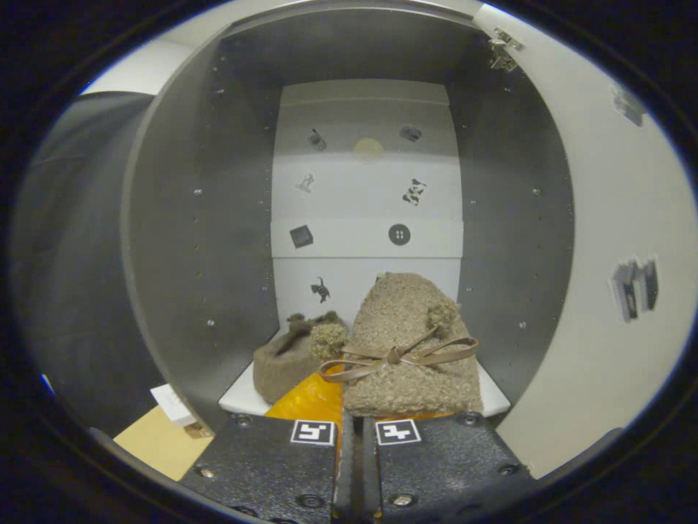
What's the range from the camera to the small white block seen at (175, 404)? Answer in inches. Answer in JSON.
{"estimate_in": 14.1}
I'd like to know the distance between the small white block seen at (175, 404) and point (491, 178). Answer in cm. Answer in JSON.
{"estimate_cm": 82.6}
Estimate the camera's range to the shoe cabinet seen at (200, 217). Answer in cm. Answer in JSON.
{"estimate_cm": 22.2}
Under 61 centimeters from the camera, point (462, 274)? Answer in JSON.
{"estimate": true}
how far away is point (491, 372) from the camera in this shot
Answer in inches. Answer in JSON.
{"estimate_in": 10.0}
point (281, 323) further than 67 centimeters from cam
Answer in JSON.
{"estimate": false}
